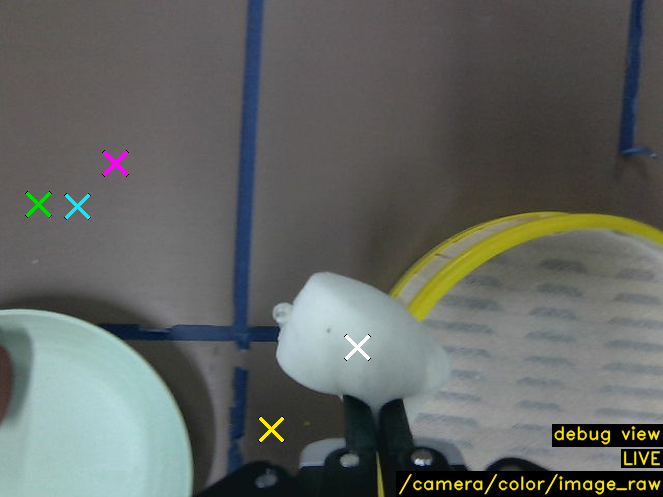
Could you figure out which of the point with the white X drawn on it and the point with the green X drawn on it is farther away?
the point with the green X drawn on it
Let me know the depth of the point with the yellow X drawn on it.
31.2 centimetres
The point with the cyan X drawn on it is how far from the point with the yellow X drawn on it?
18.8 centimetres
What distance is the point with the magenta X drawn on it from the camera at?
30.1 centimetres
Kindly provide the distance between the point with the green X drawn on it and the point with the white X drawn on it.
24.2 centimetres
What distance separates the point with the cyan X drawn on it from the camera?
30.1 centimetres
